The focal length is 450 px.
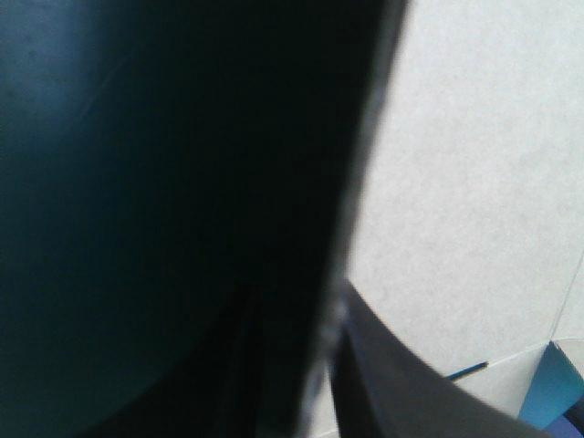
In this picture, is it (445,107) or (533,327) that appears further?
(533,327)

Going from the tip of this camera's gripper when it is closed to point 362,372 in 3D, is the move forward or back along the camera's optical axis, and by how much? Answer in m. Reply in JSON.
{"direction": "back", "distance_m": 0.045}

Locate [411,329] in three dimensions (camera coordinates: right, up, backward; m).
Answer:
(0.058, -0.063, -0.213)

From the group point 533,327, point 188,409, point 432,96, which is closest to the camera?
point 188,409

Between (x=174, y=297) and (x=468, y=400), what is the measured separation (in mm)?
77

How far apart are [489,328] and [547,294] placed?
0.192ft

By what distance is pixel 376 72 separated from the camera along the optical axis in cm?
14.0

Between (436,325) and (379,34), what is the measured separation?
0.496 feet

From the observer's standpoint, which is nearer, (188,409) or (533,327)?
(188,409)

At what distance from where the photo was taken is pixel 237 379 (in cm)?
7.5

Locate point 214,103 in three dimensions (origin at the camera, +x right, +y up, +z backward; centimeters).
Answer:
(-1.8, 2.3, -10.9)

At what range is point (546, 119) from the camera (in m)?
0.22

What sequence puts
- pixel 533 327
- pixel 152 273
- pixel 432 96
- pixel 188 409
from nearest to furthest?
pixel 188 409, pixel 152 273, pixel 432 96, pixel 533 327

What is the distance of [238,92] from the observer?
112 mm

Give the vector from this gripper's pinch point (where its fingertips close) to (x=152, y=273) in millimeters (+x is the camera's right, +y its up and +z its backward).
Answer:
(-35, 12, 7)

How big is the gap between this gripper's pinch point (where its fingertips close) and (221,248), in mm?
26

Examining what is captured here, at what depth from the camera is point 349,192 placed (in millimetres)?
149

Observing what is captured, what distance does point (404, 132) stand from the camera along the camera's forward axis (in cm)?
17.0

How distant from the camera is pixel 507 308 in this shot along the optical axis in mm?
264

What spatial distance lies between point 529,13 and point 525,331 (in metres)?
0.19

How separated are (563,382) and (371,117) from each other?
0.924 feet

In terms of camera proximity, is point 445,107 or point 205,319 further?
point 445,107

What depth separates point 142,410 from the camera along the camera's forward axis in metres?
0.07

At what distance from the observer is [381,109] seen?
0.480ft

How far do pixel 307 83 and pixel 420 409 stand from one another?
0.09m

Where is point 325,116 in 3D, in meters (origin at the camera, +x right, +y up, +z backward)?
(0.011, 0.023, -0.131)

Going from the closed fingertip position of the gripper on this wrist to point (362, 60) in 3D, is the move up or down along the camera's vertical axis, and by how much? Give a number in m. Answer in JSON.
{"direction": "up", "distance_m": 0.072}
